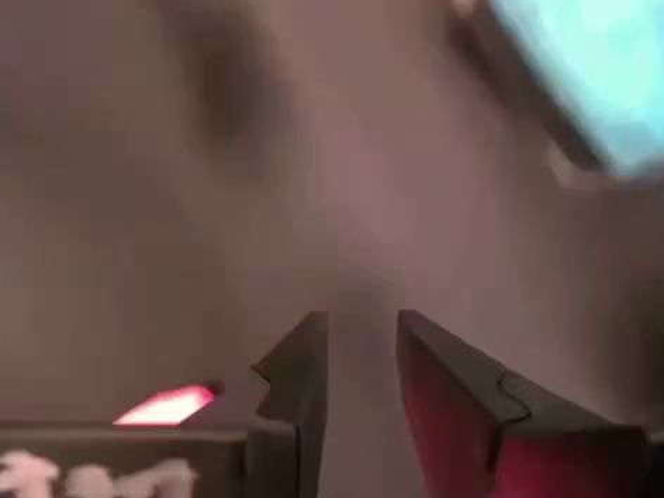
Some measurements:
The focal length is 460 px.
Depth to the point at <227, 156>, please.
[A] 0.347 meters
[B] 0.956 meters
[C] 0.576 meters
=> [A]
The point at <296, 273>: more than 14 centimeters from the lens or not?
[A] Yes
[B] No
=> [A]
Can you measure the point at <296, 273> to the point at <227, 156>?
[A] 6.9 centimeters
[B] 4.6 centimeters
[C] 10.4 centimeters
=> [C]
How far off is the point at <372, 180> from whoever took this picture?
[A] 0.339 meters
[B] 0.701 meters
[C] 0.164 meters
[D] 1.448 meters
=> [A]
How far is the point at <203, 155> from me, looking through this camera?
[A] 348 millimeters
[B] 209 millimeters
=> [A]
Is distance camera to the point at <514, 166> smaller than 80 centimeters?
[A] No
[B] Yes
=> [B]
